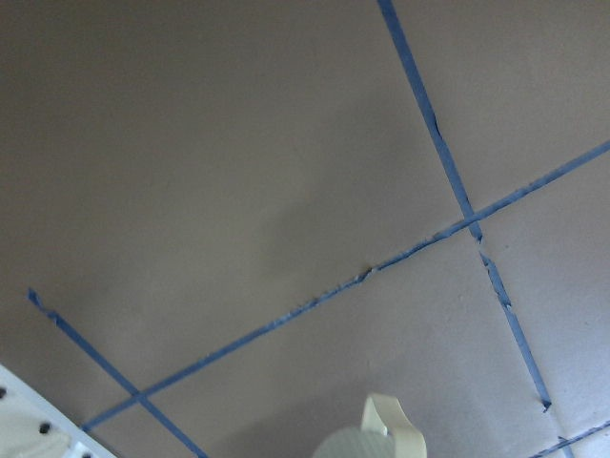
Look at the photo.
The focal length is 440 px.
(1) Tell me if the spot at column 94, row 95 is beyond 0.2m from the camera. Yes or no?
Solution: yes
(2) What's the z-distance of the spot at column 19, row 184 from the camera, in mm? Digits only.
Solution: 333
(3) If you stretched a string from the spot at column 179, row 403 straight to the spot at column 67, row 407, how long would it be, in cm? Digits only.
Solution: 10.0
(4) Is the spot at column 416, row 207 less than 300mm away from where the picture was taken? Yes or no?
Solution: no
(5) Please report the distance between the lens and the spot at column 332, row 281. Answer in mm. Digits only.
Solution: 404
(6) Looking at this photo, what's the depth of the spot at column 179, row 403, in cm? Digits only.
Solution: 42.2
